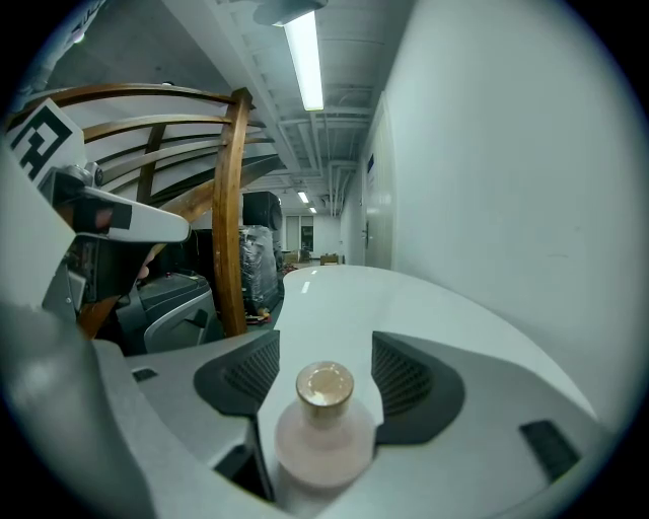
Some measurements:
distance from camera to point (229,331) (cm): 103.7
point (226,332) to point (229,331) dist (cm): 3.8
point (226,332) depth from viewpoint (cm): 104.1
